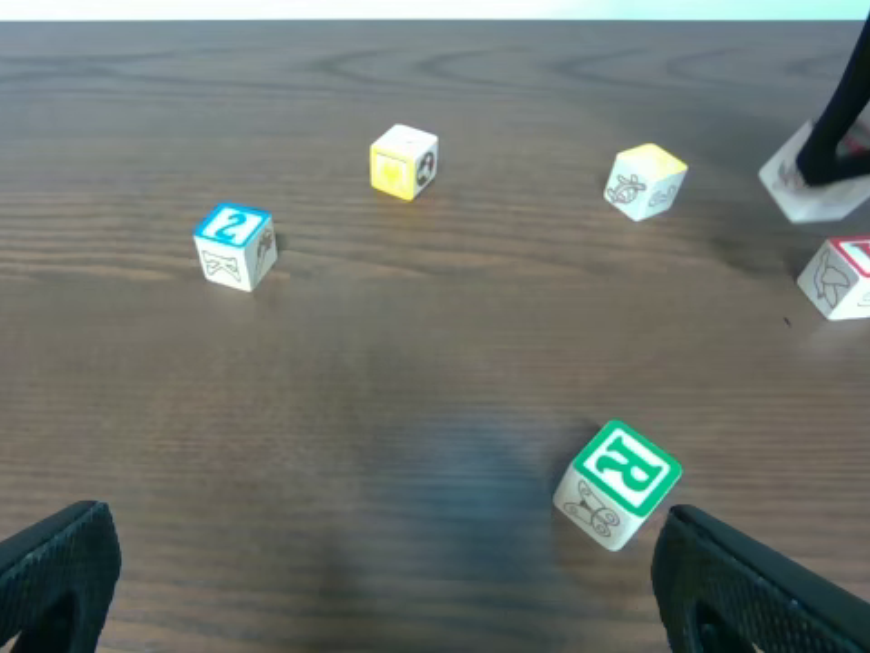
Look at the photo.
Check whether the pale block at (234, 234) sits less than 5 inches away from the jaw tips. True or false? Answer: false
